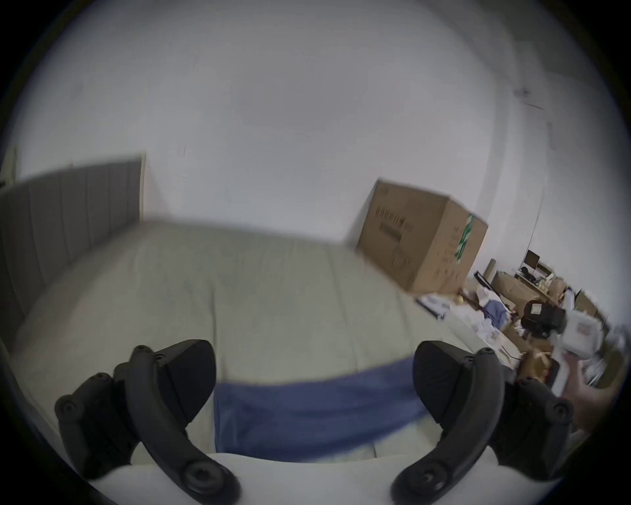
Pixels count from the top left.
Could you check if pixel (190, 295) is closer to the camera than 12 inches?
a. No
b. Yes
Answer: a
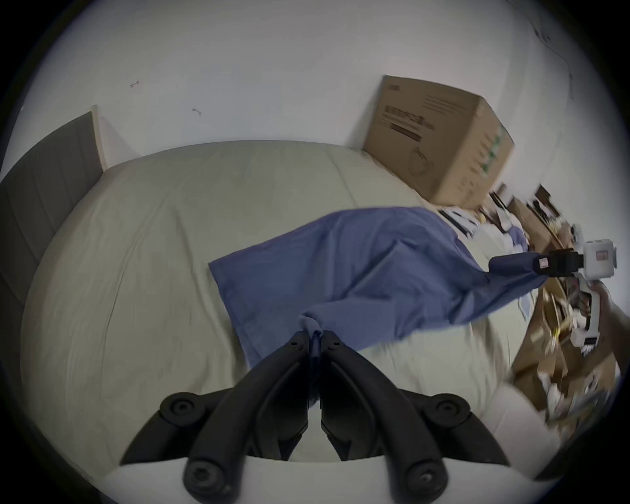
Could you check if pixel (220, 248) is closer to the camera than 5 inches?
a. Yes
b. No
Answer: b
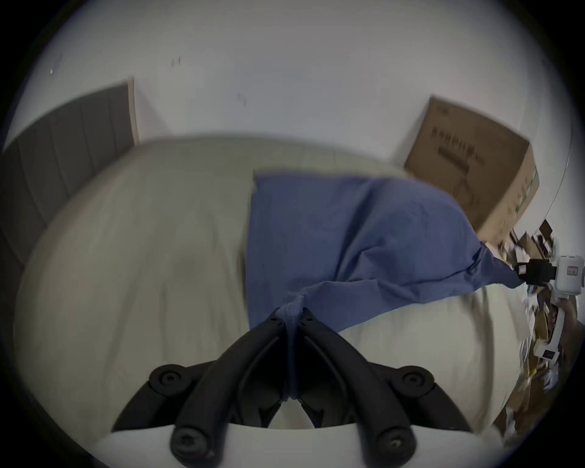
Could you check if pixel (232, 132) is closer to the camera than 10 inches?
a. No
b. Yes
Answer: a
